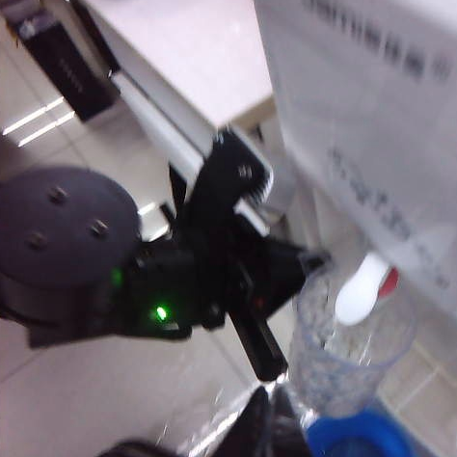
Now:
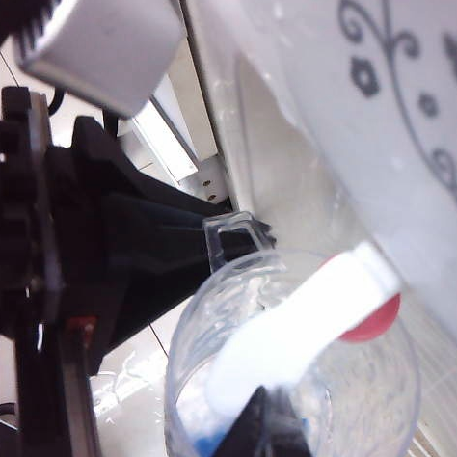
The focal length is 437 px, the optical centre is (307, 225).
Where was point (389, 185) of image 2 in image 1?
[376, 228]
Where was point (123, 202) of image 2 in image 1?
[264, 252]
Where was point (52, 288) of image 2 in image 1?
[249, 285]
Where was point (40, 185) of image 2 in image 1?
[230, 249]
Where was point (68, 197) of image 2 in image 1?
[242, 252]
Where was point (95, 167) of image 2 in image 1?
[250, 237]
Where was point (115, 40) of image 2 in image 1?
[280, 193]
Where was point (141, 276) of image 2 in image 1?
[279, 284]
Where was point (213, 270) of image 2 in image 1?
[308, 281]
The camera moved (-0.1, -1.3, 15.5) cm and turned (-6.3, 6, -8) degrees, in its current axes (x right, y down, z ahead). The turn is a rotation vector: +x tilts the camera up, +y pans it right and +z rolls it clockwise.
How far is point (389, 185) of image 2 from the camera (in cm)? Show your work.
Same point in image 1: (376, 228)
Lens distortion: small
With the camera's turn undone = (376, 228) rotated by (6.3, -6, 8) degrees = (332, 186)
Parallax in x = 332 - 389 = -57 px
Pixels from centre = 332 - 307 = 25 px
Depth = (focal length * move right - pixels from centre * move ahead) / parallax = (437 * (-0.1) - 25 * 15.5) / (-57) = (-43.7 - 387.5) / (-57) = -431.2 / (-57) = 7.6 cm
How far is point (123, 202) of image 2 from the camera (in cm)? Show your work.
Same point in image 1: (264, 252)
Lens distortion: small
With the camera's turn undone = (264, 252) rotated by (6.3, -6, 8) degrees = (217, 194)
Parallax in x = 217 - 123 = 94 px
Pixels from centre = 217 - 307 = -90 px
Depth = (focal length * move right - pixels from centre * move ahead) / parallax = (437 * (-0.1) - (-90) * 15.5) / 94 = (-43.7 - (-1395)) / 94 = 1351.3 / 94 = 14.4 cm
